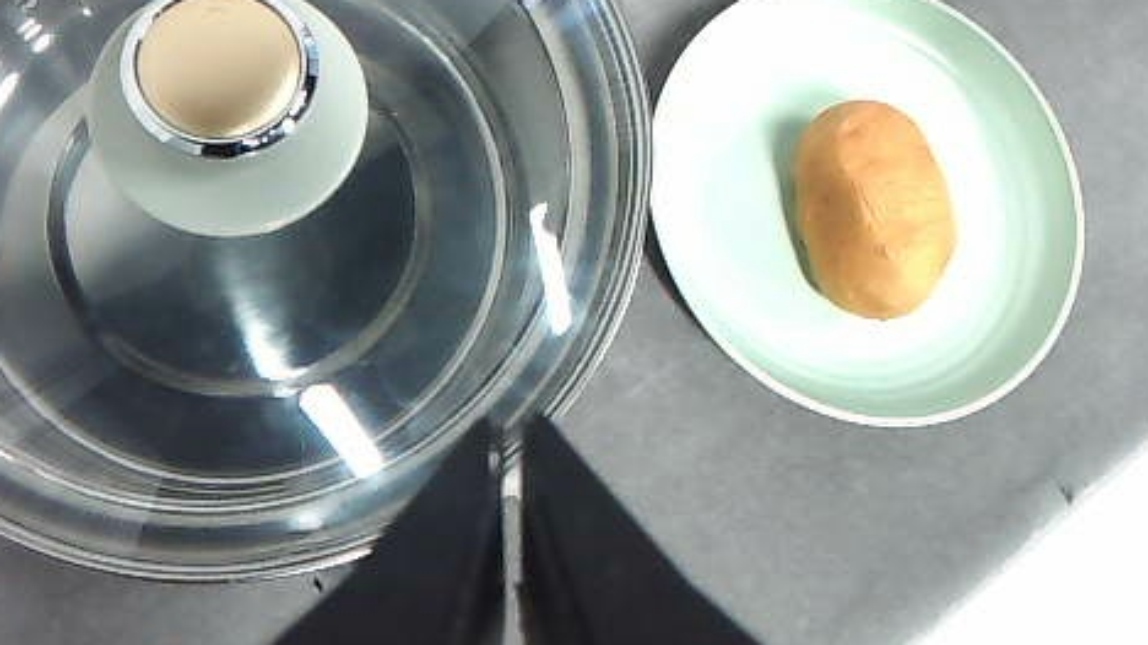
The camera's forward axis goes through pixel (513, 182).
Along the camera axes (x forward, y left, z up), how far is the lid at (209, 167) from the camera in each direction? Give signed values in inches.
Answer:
(11.2, 3.0, 0.2)
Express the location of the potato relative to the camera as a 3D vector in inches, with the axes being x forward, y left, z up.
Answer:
(17.9, -5.8, -0.5)
